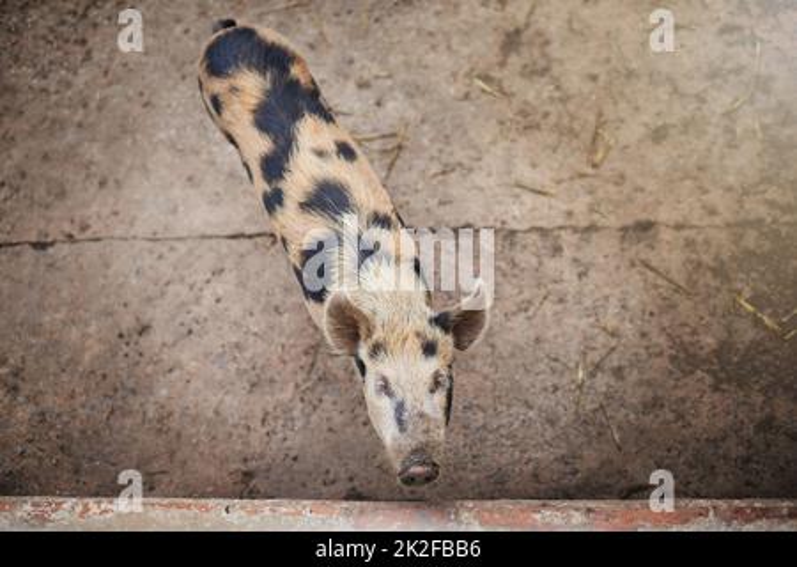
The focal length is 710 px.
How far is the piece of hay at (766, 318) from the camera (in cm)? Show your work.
Edge pixels: (735, 300), (794, 315)
Actual size ≈ 31.6 cm
Size in the image = √((794 − 735)² + (315 − 300)²) = 61 px
Distance = focal length × actual size ÷ size in the image = 710 × 31.6 ÷ 61 = 367.8 cm
